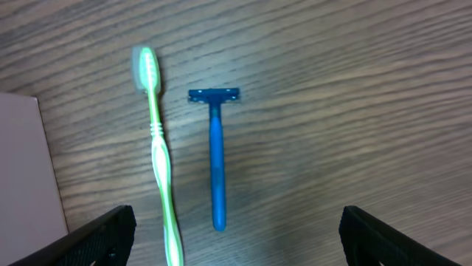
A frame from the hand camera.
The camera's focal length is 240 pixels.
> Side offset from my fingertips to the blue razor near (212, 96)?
0.7 inches left.
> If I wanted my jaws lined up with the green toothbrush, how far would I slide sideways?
2.6 inches left.
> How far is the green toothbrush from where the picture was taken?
6.8 inches.
